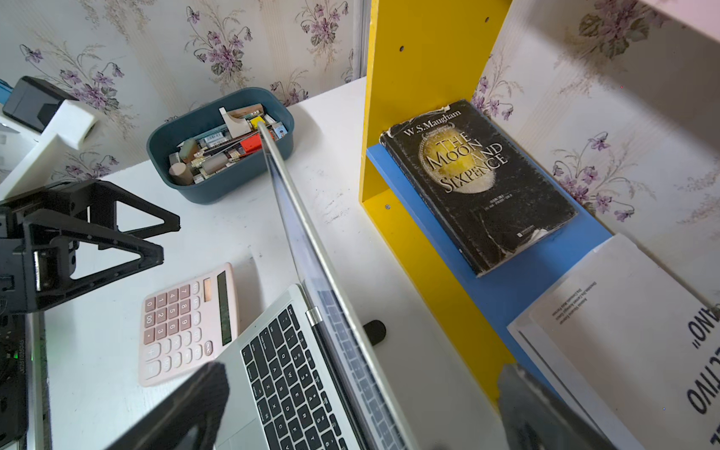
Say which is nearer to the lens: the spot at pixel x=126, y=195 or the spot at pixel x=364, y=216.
spot at pixel x=126, y=195

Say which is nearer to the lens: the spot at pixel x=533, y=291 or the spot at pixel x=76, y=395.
spot at pixel x=533, y=291

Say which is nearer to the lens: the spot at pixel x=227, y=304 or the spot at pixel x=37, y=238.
spot at pixel x=37, y=238

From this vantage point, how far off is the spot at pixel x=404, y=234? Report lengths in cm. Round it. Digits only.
50

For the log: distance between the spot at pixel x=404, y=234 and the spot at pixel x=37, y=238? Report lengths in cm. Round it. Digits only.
43

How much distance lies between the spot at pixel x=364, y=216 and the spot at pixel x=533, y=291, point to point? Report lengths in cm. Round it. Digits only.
29

